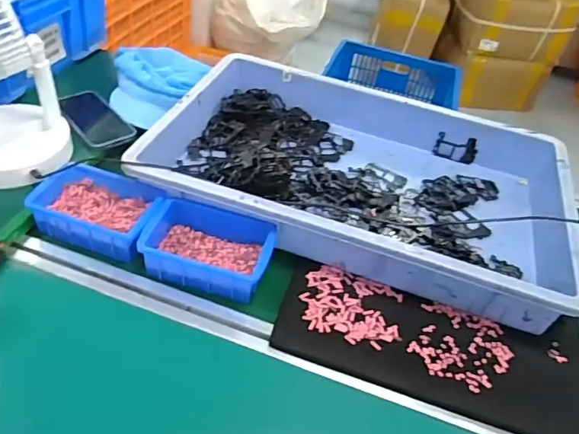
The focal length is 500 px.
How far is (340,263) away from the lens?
63.1cm

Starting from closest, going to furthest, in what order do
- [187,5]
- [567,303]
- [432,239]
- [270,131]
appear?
[567,303]
[432,239]
[270,131]
[187,5]

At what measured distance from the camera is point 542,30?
2.23 meters

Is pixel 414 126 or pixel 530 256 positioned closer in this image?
pixel 530 256

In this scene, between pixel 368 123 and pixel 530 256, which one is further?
pixel 368 123

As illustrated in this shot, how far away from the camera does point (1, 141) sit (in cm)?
70.0

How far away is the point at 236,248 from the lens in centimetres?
63.6

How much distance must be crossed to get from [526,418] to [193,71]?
0.72m

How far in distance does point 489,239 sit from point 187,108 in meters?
0.47

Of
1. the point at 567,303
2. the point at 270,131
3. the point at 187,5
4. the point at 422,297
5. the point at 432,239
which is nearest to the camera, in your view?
the point at 567,303

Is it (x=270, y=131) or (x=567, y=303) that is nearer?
(x=567, y=303)

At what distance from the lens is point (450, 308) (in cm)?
61.7

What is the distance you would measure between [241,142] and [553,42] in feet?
6.35

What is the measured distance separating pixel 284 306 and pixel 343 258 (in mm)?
103

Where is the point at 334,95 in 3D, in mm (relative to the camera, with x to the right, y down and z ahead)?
(77, -208, 863)

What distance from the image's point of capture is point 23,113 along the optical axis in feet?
2.40

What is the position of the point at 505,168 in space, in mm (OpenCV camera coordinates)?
(348, -78, 833)

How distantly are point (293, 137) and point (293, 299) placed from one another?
0.33 meters

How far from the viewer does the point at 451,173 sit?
82.2cm

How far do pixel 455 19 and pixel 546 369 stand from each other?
2203 mm

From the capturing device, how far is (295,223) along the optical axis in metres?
0.59

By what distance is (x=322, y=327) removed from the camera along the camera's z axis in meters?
0.56

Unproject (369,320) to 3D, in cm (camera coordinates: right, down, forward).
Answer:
(9.2, 12.0, 58.4)
